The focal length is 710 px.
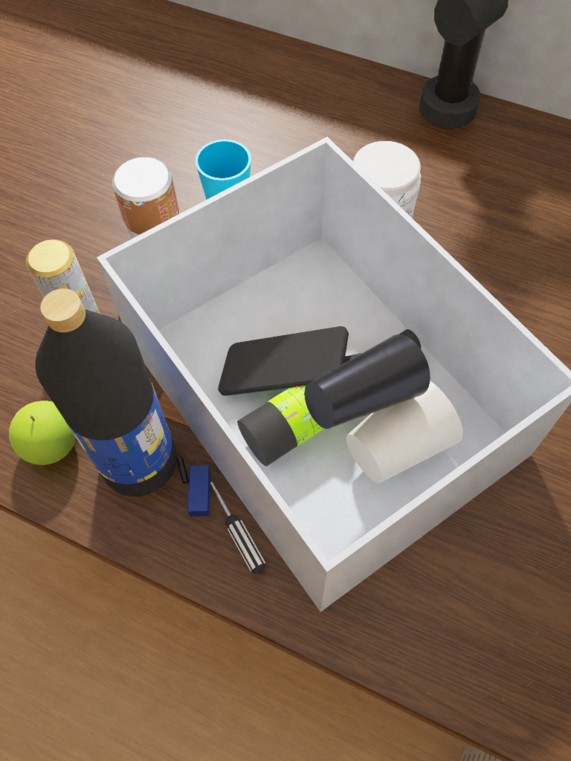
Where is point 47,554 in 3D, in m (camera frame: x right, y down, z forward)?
(-0.526, 0.386, 1.581)

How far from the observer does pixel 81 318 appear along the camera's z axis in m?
0.552

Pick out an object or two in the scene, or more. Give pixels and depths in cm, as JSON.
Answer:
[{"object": "cup", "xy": [404, 435], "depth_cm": 74.1}]

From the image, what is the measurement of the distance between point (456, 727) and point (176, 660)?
0.915m

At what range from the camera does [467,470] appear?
631 mm

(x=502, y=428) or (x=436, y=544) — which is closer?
(x=436, y=544)

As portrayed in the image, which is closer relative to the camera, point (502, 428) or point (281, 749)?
point (502, 428)

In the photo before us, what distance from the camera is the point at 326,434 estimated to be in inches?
32.56

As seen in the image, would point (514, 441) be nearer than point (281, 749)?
Yes

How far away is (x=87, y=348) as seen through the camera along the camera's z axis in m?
0.569

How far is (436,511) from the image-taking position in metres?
0.699

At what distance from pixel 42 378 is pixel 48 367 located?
0.020 metres

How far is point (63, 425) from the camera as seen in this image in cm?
78.0

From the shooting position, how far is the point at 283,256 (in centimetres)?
94.6

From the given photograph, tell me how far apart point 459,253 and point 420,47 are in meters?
0.363

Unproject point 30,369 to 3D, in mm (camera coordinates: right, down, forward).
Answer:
(-314, -13, 877)

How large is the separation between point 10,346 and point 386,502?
1.639ft

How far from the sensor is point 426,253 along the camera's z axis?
2.508ft
